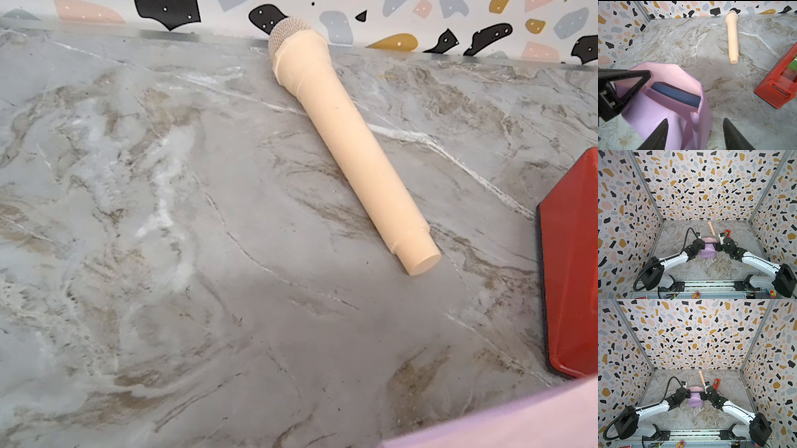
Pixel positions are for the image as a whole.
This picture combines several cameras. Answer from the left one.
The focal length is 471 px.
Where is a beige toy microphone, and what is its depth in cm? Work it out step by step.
Pixel: (347, 140)
Edges: (280, 22), (419, 274)
Size in the image = sqrt((419 - 280)**2 + (274 - 22)**2) = 288 px
True size ~ 22.8 cm
Depth = focal length * true size / size in the image = 471 * 22.8 / 288 = 37.3 cm
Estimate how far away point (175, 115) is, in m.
0.369
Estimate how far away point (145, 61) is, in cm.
39.5
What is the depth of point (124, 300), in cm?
27.8
